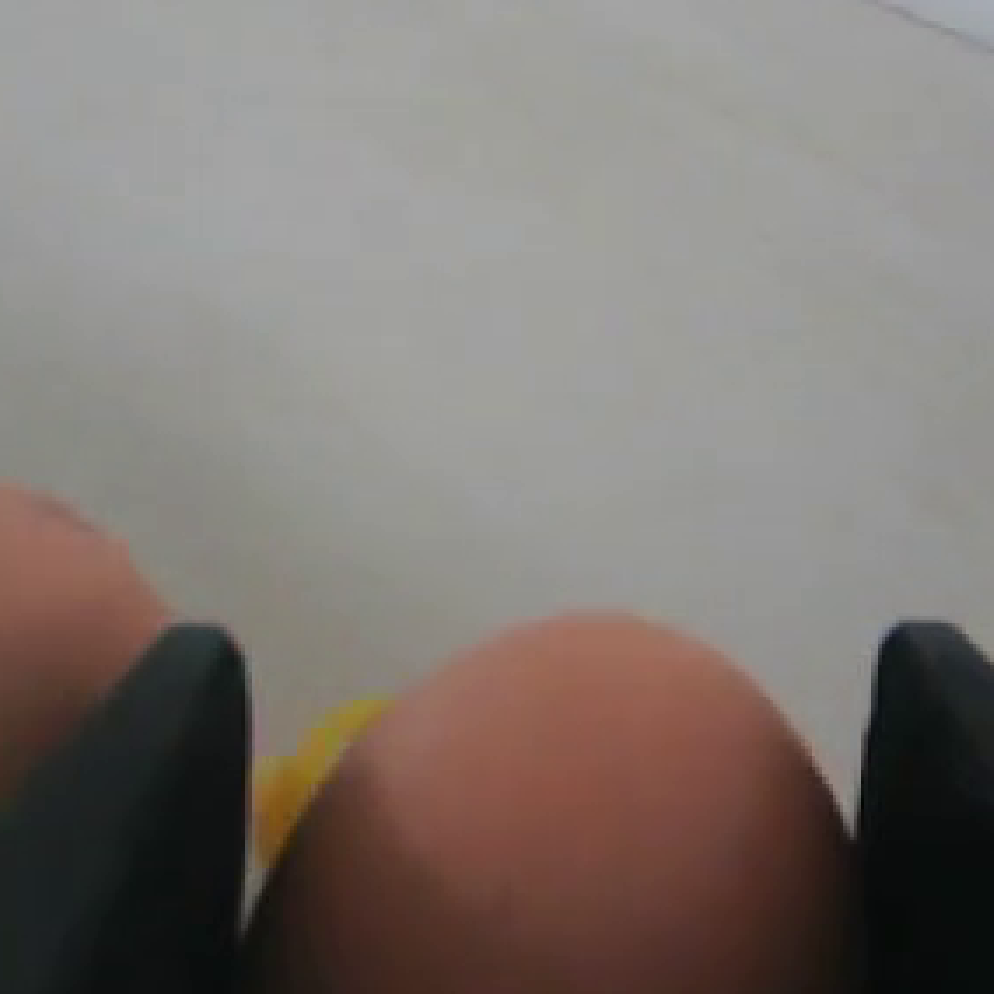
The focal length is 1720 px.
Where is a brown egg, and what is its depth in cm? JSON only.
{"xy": [551, 950], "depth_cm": 9.9}
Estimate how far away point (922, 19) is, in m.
0.495
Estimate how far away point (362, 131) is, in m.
0.419
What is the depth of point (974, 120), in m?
0.440
